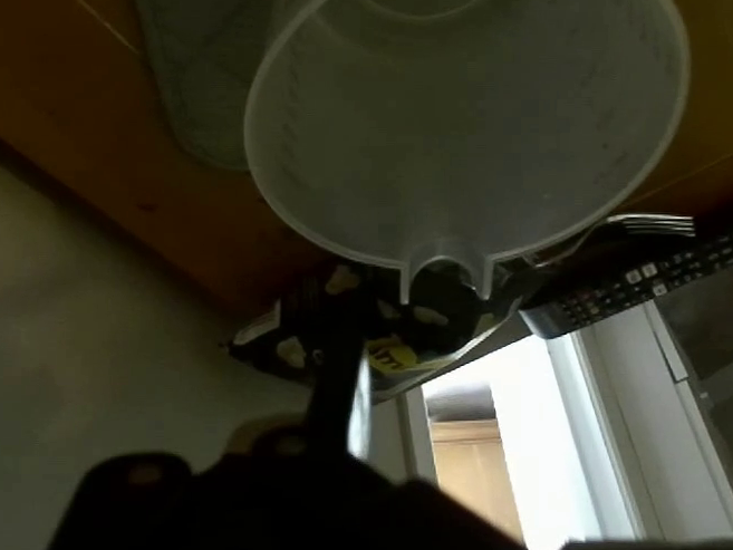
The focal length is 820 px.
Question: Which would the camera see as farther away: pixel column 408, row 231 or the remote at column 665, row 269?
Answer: The remote at column 665, row 269.

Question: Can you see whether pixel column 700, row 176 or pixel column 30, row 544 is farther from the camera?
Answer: Pixel column 700, row 176.

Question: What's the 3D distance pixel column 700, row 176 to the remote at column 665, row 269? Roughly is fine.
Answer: 6 cm.

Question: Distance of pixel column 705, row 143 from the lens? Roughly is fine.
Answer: 42 cm.

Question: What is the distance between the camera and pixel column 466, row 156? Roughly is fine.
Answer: 33 cm.

